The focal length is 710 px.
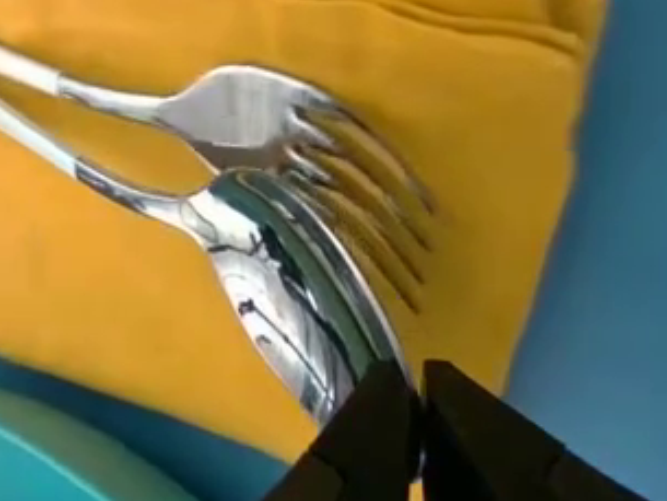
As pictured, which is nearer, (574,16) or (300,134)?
(574,16)

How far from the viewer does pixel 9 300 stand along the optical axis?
0.186 meters

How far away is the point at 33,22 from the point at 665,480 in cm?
15.5

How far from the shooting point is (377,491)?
65mm

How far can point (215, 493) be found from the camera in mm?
186

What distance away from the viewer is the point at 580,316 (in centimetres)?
12.7

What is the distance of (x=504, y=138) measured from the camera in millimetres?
110

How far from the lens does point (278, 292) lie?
126 millimetres

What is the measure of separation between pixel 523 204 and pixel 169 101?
70 mm

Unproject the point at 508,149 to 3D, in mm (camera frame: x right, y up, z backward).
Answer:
(27, 16, -111)

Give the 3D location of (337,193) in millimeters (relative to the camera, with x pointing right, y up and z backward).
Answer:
(1, 10, -127)

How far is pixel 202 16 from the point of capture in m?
0.128

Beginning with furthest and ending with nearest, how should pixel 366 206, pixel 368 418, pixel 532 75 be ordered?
pixel 366 206 > pixel 532 75 > pixel 368 418

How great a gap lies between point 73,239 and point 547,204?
111mm

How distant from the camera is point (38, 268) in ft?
0.580

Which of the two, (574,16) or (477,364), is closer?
(574,16)

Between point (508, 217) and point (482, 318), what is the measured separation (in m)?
0.019

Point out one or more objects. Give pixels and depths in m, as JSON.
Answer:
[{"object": "fork", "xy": [259, 101], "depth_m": 0.128}, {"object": "spoon", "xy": [281, 318], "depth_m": 0.127}, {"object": "yellow-orange napkin", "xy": [73, 200], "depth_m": 0.164}]
